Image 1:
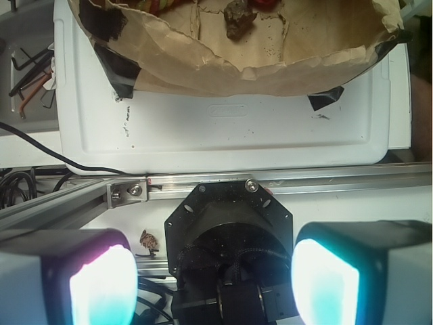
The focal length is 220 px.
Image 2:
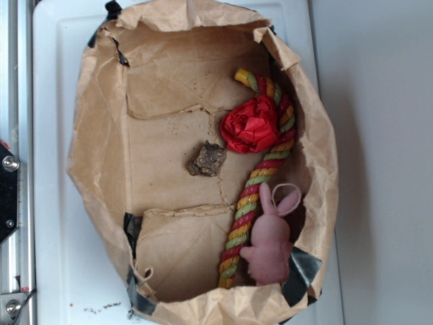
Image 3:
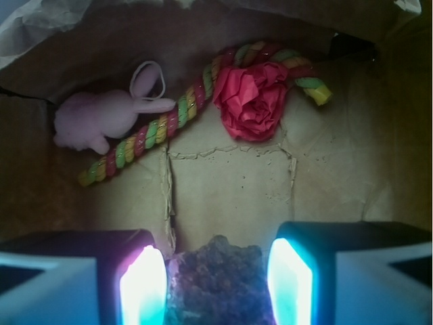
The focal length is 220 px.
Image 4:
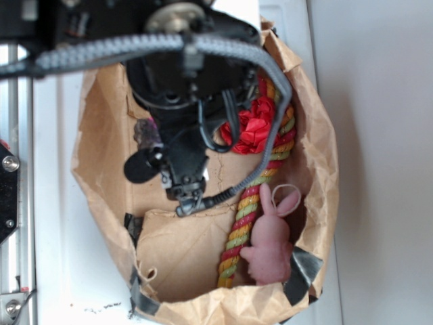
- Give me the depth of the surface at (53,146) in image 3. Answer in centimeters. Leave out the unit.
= 19.1
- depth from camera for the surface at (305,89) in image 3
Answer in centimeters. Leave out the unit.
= 16.6
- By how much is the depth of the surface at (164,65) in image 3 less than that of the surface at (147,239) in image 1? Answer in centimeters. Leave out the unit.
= 7.7
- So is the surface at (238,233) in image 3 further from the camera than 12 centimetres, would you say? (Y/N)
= Y
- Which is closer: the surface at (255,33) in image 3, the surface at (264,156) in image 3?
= surface at (255,33) in image 3
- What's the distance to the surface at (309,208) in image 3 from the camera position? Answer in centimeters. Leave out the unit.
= 18.4
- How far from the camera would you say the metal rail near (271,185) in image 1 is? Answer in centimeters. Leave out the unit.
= 26.0
